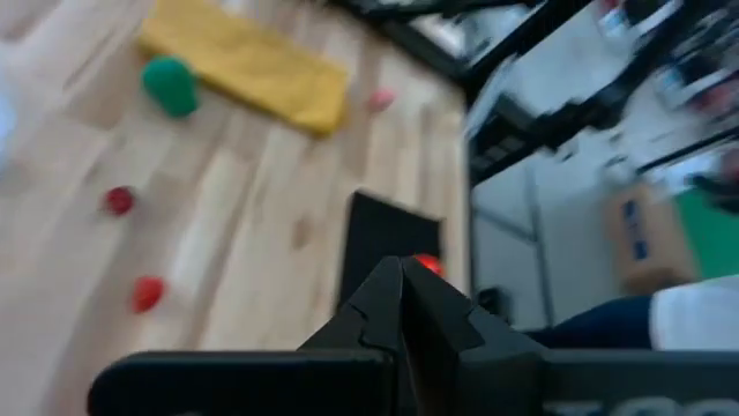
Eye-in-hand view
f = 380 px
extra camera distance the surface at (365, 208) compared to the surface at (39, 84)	14.4 cm.
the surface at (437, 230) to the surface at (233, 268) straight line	26.4 cm.
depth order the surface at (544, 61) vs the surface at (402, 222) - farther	The surface at (544, 61).
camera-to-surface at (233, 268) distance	35.2 cm.
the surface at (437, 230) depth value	50.0 cm.
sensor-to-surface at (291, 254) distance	39.1 cm.
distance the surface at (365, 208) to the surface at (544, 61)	347.0 cm.
